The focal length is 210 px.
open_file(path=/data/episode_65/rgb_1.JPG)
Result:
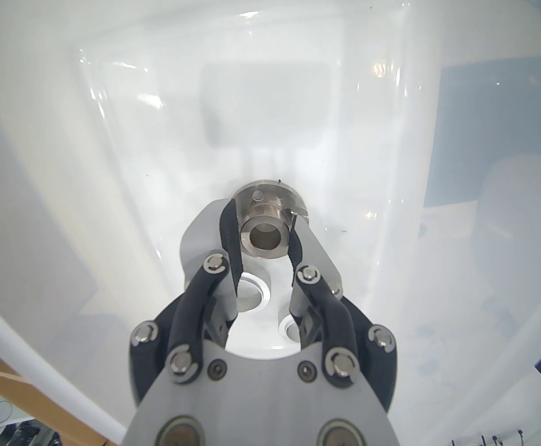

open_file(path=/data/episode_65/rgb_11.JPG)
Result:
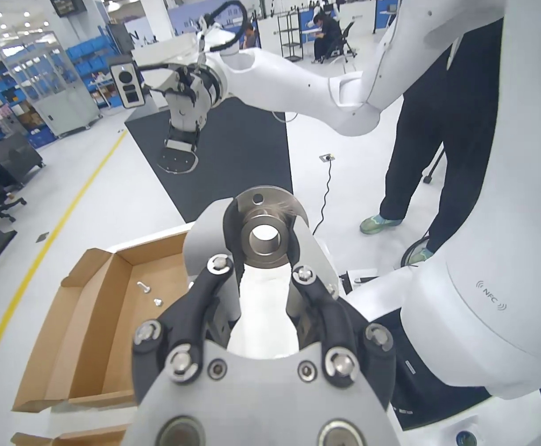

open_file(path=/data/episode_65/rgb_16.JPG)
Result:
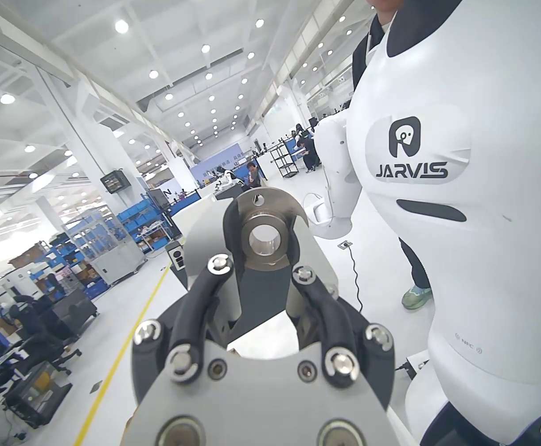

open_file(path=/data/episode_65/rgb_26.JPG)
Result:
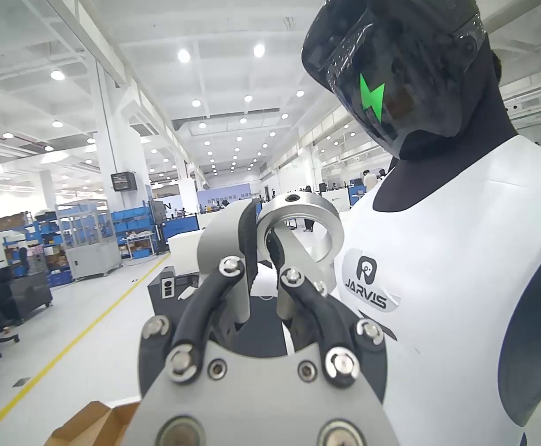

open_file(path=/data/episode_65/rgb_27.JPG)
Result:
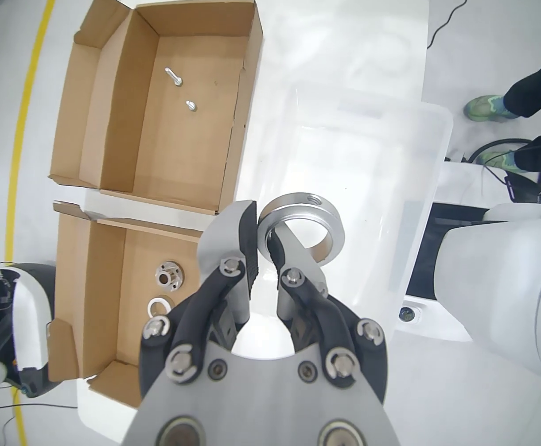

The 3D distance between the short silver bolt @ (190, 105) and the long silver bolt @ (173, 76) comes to 58 mm.
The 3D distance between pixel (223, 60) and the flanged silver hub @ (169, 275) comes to 390 mm.
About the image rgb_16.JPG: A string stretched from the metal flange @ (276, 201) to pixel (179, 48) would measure 6917 mm.
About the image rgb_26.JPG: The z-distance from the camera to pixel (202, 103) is 6455 mm.
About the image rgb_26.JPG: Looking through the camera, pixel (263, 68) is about 5495 mm away.
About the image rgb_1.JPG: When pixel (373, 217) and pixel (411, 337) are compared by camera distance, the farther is pixel (411, 337).
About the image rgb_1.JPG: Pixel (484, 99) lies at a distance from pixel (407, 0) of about 67 mm.
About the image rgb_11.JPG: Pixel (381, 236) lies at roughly 1381 mm from the camera.
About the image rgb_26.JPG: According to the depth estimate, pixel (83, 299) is 3614 mm from the camera.
